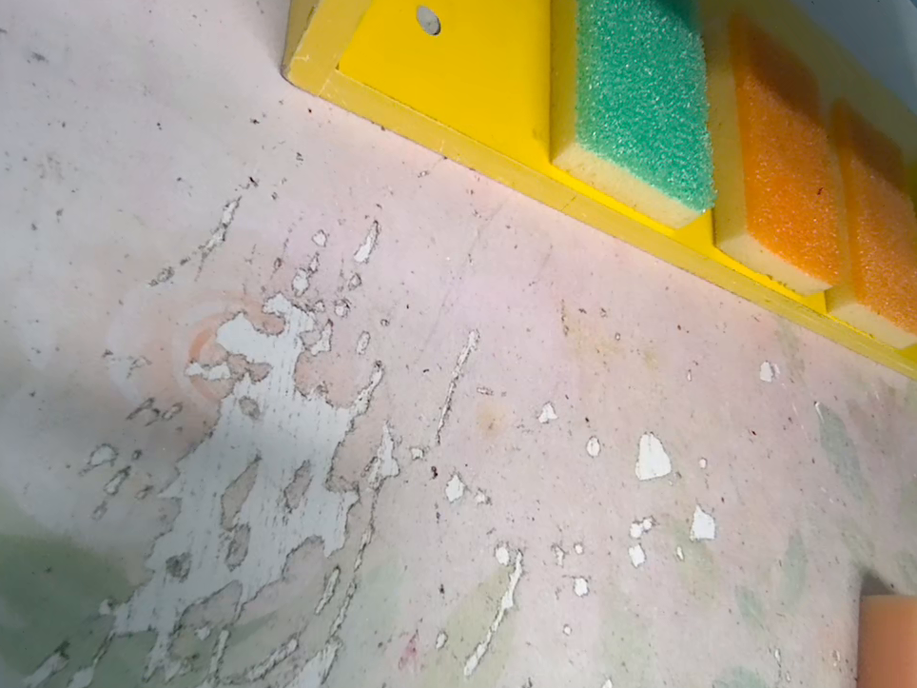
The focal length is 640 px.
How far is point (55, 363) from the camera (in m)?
0.150
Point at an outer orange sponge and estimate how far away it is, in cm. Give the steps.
Pixel: (885, 305)
Opposite edges: (879, 132), (879, 339)
Size in the image = 339 − 132 = 207 px
Physical size ≈ 11.3 cm
Distance from the camera = focal length × physical size ÷ size in the image = 640 × 11.3 ÷ 207 = 34.9 cm
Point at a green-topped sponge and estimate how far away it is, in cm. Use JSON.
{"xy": [631, 99], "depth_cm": 23.8}
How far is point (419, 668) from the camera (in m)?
0.183
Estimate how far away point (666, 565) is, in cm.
24.6
